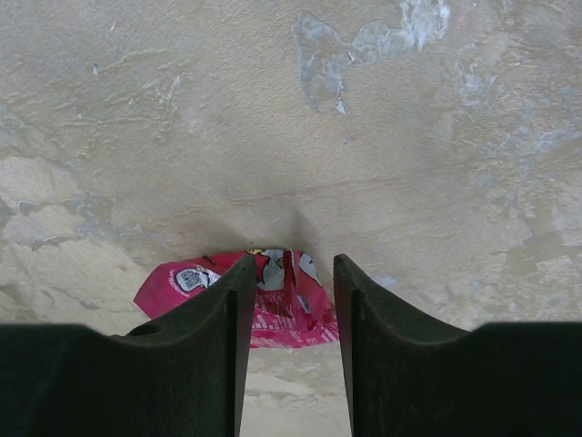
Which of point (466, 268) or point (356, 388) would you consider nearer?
point (356, 388)

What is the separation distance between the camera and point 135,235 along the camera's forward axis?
0.566 ft

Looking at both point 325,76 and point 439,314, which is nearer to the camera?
point 325,76

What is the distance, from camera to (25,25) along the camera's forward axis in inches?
4.95

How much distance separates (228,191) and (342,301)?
7.4 centimetres

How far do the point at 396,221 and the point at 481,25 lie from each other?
0.276 feet

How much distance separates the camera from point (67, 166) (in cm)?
15.4

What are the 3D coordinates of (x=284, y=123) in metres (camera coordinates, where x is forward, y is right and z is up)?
(0.145, -0.005, 0.040)

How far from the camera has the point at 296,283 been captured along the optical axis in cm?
16.0

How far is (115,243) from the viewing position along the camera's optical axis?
175mm

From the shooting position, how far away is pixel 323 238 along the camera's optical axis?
0.174 m

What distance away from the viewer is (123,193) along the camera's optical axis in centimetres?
16.1

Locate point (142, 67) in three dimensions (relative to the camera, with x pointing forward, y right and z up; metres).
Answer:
(0.133, -0.058, 0.059)

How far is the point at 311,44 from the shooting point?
0.130 meters

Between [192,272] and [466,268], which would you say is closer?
[192,272]

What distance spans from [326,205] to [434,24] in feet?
0.268

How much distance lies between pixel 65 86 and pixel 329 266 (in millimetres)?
138
